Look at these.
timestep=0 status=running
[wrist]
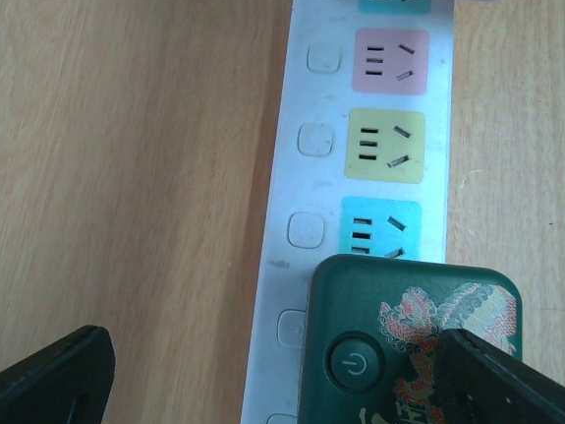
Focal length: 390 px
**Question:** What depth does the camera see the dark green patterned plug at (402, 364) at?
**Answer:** 4.0 in

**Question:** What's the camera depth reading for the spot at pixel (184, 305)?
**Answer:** 7.7 in

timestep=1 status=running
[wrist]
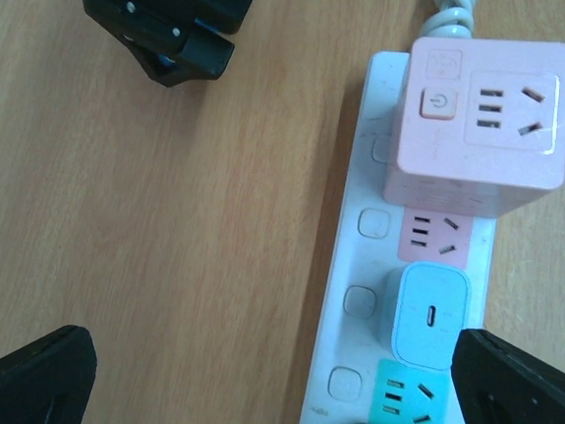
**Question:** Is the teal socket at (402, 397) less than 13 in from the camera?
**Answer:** yes

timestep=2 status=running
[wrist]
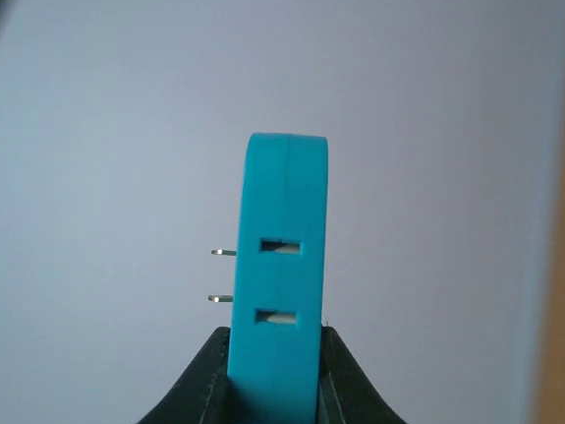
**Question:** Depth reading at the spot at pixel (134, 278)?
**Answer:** 20.9 in

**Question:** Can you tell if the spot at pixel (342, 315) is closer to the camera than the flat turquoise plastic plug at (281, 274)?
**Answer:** no

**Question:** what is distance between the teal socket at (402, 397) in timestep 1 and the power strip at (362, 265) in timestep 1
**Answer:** 2.6 in

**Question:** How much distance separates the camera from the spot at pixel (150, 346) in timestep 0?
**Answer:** 7.6 in

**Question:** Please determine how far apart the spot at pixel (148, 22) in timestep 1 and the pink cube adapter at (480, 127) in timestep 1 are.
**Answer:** 5.7 in

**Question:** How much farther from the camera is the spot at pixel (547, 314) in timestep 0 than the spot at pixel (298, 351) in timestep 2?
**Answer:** 4.5 in

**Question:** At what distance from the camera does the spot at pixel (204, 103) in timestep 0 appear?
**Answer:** 8.6 in

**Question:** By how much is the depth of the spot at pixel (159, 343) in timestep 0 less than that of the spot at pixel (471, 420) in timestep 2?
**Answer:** 12.1 in

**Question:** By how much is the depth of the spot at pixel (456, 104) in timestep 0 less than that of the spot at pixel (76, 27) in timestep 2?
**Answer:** 16.2 in

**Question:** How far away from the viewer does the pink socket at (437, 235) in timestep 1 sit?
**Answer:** 7.9 in

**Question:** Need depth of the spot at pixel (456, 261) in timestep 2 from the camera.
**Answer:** 21.5 in

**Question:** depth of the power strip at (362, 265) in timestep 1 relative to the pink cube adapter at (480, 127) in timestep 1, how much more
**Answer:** 2.2 in

